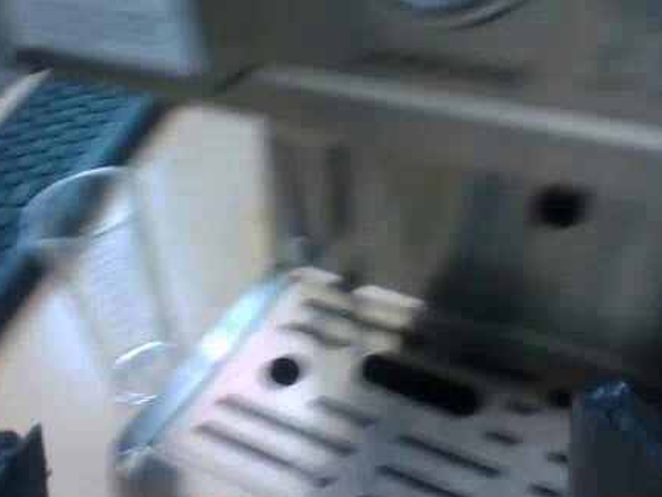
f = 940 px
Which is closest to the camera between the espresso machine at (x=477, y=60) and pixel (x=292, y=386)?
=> the espresso machine at (x=477, y=60)
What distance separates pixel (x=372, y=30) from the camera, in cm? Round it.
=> ~21 centimetres
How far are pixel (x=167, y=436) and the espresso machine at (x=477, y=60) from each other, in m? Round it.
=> ~0.25 metres
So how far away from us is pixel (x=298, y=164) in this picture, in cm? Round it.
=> ~40 centimetres
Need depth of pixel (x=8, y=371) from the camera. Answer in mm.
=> ~517 millimetres
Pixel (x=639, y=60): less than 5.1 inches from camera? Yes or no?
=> no
